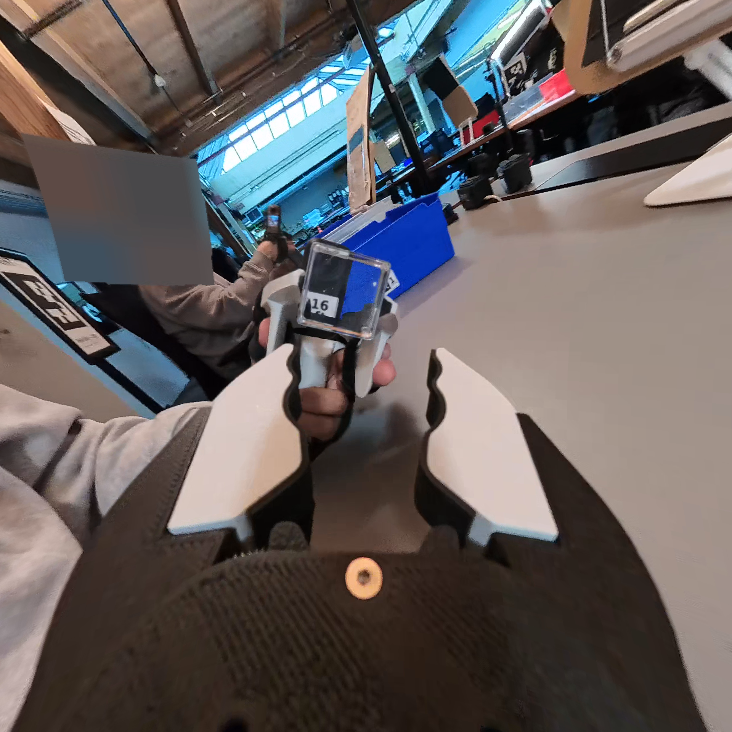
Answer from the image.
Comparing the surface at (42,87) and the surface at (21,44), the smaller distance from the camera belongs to the surface at (21,44).
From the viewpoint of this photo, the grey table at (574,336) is 0.23 m away.
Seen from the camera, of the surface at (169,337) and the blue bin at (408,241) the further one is the surface at (169,337).
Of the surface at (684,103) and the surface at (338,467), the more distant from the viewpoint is the surface at (684,103).
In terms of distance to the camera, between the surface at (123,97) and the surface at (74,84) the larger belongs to the surface at (123,97).
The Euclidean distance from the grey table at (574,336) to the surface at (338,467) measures 0.21 m.
